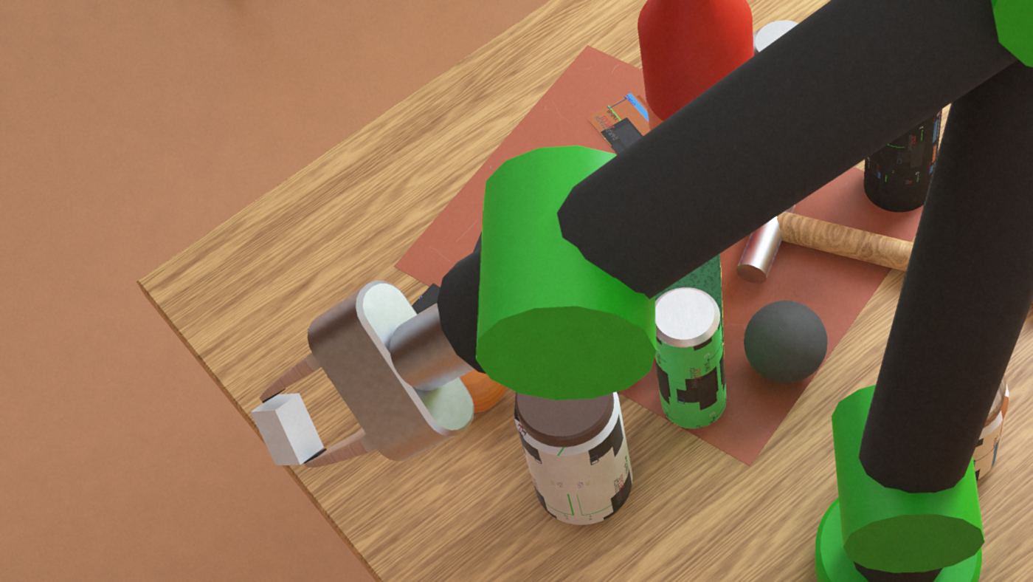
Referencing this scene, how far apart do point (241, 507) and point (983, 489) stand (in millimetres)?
1261

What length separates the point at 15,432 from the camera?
2.41 metres

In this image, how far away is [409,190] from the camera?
4.997 feet

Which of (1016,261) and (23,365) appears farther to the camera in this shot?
(23,365)

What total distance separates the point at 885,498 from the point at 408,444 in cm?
32.0

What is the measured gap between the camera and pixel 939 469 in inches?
41.30

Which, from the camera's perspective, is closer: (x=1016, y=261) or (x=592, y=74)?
(x=1016, y=261)

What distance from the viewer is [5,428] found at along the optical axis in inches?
95.29

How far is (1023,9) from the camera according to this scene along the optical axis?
0.68 meters

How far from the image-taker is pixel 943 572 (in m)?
1.21

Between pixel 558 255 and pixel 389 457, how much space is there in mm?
245

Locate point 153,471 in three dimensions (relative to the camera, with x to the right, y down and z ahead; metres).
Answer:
(-0.511, 0.254, 2.344)

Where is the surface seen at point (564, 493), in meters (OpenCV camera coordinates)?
(0.037, 0.154, 1.263)

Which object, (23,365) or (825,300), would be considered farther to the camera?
(23,365)

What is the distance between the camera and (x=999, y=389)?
3.999 feet

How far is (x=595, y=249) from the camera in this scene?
821 millimetres

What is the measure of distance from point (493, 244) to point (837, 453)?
39.5 centimetres
